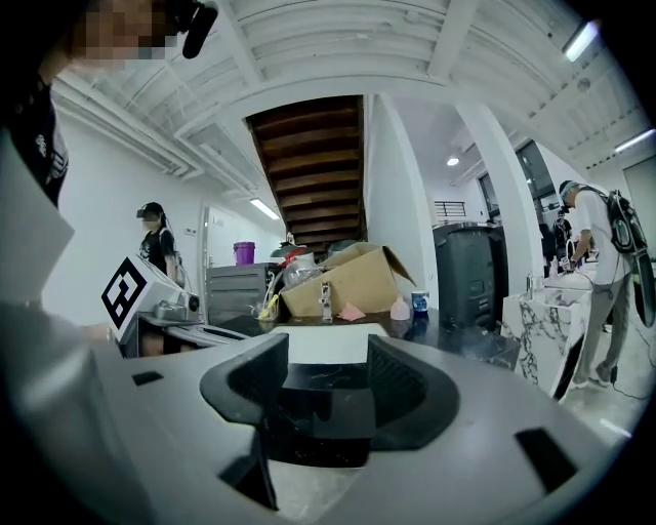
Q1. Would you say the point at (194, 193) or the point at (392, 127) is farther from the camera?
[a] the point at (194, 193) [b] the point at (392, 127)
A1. a

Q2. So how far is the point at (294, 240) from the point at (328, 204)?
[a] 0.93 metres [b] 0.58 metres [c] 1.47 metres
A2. a

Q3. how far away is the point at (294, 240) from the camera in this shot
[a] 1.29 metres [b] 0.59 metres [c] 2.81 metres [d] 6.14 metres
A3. c

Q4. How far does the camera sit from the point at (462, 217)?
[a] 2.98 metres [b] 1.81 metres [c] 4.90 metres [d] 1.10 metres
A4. a

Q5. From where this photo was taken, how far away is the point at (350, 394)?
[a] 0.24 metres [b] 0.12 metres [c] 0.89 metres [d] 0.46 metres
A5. a

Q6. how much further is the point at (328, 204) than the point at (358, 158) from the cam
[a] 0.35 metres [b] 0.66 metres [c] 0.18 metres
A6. b

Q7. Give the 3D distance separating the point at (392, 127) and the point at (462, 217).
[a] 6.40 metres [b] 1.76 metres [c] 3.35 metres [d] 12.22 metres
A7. c

